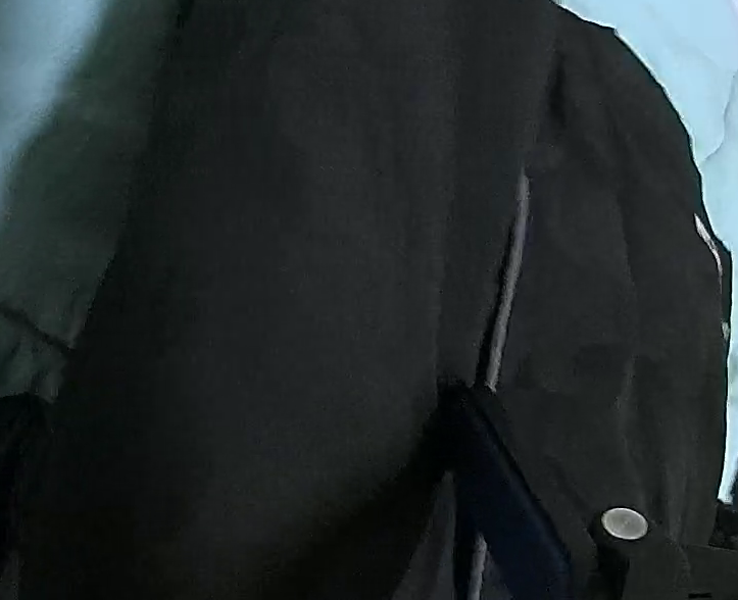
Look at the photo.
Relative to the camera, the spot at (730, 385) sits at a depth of 70.0 centimetres.
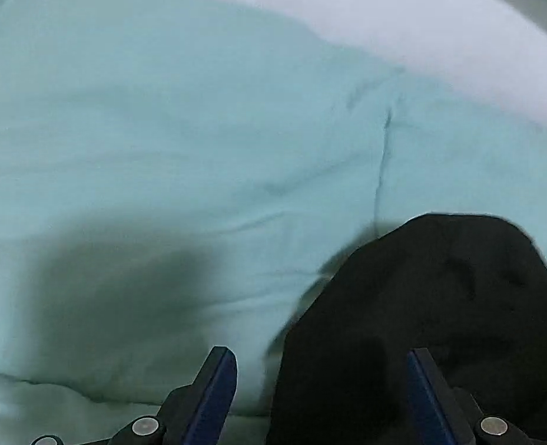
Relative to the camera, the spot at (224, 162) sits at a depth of 20.9 centimetres.
